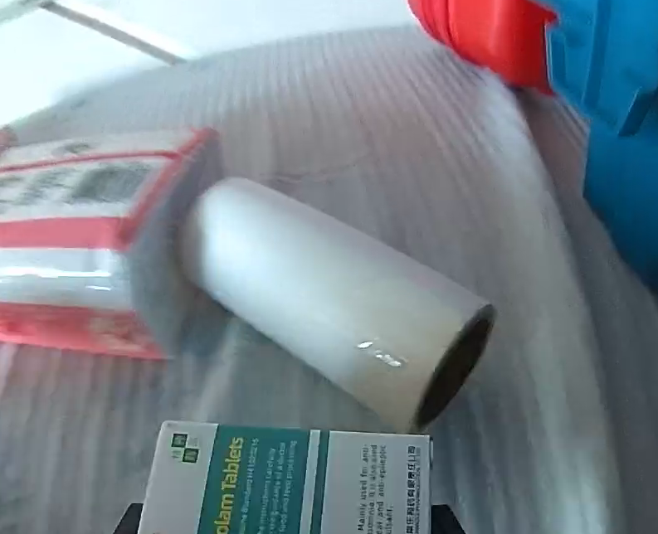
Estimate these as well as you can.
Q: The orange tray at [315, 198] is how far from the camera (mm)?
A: Can't see any orange tray.
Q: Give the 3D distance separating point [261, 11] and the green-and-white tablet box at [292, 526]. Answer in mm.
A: 411 millimetres.
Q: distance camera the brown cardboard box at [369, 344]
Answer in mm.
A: Not in this picture.
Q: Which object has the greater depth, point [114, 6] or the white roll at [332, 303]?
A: Point [114, 6].
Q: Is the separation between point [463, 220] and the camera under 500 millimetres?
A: Yes.
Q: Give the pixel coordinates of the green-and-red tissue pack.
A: Can't see any green-and-red tissue pack.
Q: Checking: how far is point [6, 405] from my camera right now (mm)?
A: 164 millimetres.
